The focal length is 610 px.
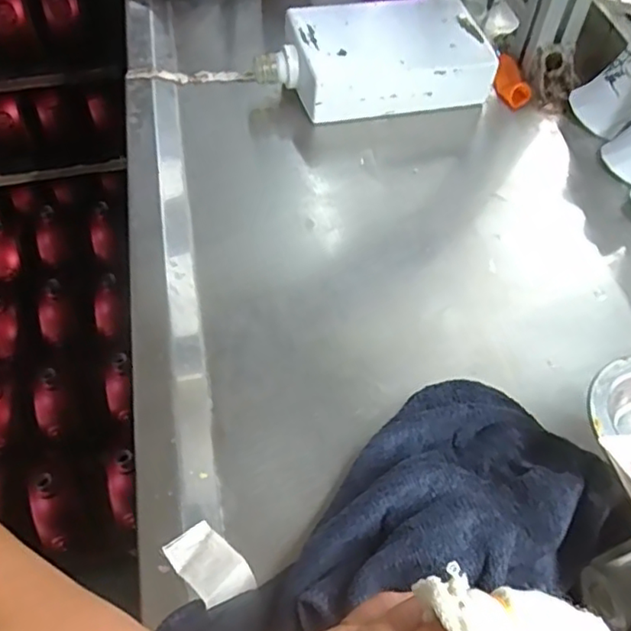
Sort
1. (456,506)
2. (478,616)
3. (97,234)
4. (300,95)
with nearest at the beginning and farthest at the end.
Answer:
1. (478,616)
2. (456,506)
3. (300,95)
4. (97,234)

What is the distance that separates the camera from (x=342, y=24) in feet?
1.822

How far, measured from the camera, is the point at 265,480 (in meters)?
0.349

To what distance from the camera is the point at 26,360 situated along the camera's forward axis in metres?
0.928

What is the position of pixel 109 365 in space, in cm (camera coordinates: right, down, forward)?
(-29.9, 7.3, 89.2)

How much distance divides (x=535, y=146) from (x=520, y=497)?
1.717 feet

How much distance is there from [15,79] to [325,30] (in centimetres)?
63.2

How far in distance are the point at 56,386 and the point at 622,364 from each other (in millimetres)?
787

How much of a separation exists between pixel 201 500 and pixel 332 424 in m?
0.089

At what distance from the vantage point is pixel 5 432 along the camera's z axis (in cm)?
85.4

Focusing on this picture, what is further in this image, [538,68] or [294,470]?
[538,68]

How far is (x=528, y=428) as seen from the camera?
13.52 inches

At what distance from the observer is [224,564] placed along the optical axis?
302 millimetres

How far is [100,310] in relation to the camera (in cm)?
97.7

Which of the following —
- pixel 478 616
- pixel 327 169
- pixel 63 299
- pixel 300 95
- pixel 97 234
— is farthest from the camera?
pixel 97 234

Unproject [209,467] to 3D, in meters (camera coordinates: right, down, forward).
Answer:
(-0.060, 0.086, 0.346)

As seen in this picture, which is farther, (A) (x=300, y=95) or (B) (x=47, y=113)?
(B) (x=47, y=113)

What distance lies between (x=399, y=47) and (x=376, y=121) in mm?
64

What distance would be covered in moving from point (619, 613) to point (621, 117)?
1.439ft

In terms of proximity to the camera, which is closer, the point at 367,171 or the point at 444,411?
the point at 444,411

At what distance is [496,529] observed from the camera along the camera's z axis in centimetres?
28.8

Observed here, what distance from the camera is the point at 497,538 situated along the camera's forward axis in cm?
28.6

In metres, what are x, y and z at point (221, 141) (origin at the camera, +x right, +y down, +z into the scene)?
(-0.087, -0.161, 0.573)
